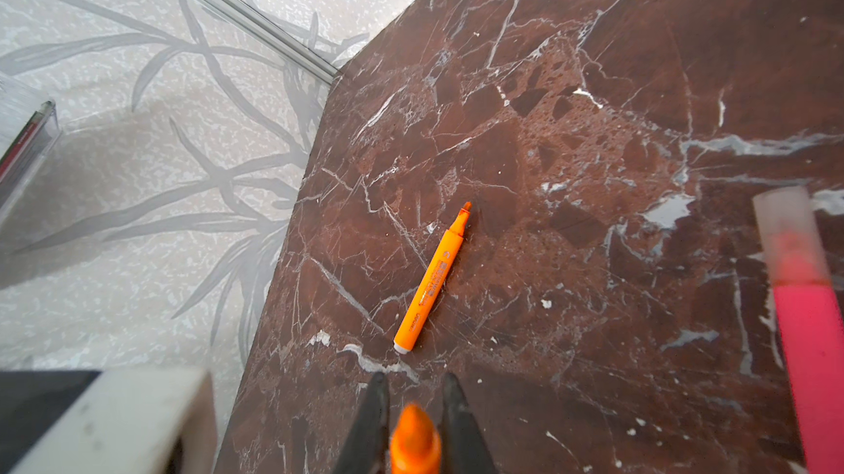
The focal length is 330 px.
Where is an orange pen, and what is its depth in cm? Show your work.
Pixel: (439, 265)
Endpoints: (399, 352), (469, 202)
Apparent size = sqrt((469 - 399)^2 + (352 - 202)^2) = 166 px
Real size ≈ 12.2 cm
Depth = focal length * real size / apparent size = 330 * 12.2 / 166 = 24.3 cm
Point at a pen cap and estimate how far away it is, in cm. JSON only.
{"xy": [794, 253], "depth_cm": 12.2}
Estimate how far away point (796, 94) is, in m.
0.15
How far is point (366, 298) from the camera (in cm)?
33.4
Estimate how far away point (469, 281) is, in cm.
24.5
